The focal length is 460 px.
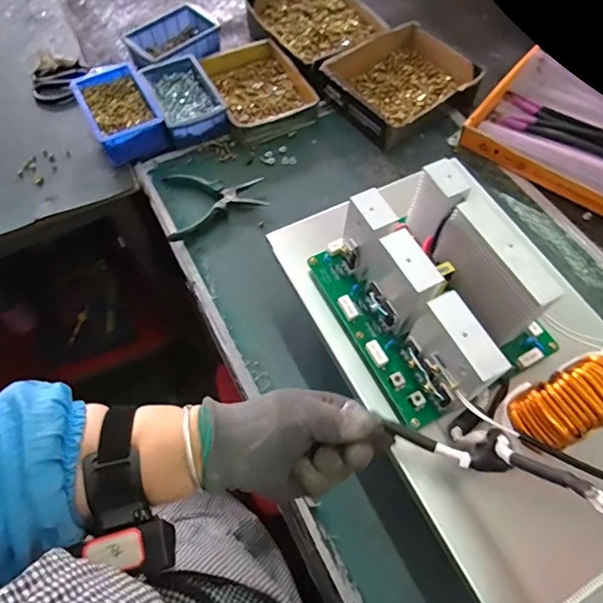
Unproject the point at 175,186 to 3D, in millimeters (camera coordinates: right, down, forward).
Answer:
(-181, -165, 660)

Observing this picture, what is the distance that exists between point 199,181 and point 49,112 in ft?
1.049

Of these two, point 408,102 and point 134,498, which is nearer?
point 134,498

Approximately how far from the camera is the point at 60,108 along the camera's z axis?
74.8 centimetres

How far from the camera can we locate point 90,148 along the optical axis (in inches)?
27.92

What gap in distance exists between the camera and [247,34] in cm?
84.1

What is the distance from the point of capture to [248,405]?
0.353 metres

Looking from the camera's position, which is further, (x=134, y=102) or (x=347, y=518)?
(x=134, y=102)

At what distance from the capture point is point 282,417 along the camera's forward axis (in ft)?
1.104

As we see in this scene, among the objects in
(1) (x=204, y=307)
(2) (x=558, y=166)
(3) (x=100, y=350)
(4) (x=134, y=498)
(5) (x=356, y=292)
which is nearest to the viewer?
(4) (x=134, y=498)

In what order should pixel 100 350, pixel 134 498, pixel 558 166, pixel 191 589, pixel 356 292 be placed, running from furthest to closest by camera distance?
pixel 100 350 → pixel 558 166 → pixel 356 292 → pixel 191 589 → pixel 134 498

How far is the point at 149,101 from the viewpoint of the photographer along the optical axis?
27.33 inches

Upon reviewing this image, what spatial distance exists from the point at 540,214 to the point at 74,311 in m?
0.980

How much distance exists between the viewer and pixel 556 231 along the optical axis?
2.071ft

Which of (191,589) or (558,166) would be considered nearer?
(191,589)

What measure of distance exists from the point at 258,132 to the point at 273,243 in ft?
0.958

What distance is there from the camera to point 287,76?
2.514 feet

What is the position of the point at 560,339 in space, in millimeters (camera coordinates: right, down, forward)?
(236, 35, 418)

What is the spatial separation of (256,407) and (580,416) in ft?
0.740

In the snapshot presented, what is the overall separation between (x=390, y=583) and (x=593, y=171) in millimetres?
611

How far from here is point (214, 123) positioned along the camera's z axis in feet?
2.274

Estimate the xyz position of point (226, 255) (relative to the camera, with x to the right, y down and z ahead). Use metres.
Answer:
(-0.101, -0.061, 0.617)

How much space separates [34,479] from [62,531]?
48 millimetres
